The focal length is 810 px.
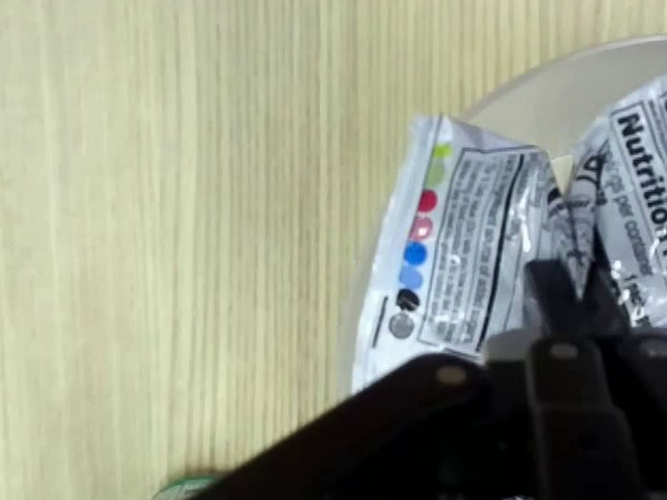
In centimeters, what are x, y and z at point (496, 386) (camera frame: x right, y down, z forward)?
(2.5, 2.1, 12.3)

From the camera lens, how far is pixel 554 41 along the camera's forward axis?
0.997 feet

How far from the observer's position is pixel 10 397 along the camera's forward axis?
0.351m

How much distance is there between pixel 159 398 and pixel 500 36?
20.3cm

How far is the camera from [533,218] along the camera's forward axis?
0.165 metres

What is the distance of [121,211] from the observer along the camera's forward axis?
0.328 meters

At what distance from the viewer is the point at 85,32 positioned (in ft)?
1.020

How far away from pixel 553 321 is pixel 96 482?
0.277 meters

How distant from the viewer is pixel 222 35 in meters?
0.309

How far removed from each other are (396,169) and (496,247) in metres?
0.155

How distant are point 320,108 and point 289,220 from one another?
0.047m

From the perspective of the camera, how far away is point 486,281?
0.168 metres

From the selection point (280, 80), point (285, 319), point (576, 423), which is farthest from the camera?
point (285, 319)

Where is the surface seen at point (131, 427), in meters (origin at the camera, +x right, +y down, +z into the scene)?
(-0.083, 0.074, 0.353)

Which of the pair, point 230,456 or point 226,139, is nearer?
point 226,139

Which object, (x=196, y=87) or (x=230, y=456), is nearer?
(x=196, y=87)

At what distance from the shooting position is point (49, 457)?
35.8cm

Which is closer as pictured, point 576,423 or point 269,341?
point 576,423

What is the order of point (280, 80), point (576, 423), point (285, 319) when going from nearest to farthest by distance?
point (576, 423)
point (280, 80)
point (285, 319)

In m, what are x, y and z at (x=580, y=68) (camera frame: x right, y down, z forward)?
(0.071, -0.052, 0.224)

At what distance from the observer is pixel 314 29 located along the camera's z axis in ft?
1.006

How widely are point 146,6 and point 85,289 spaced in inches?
4.51

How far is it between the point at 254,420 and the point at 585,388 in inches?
10.07
